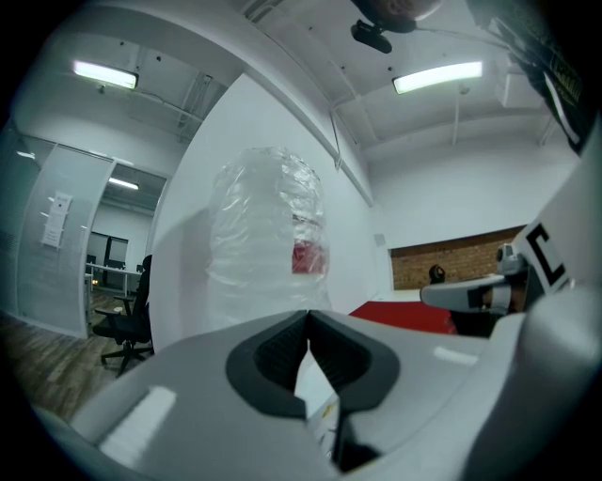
the point at x=172, y=226 z-depth: 0.28 metres
closer to viewer the point at x=352, y=216 vs the bottle at x=267, y=235: The bottle at x=267, y=235
the point at x=410, y=280 distance from viewpoint: 1.75 metres
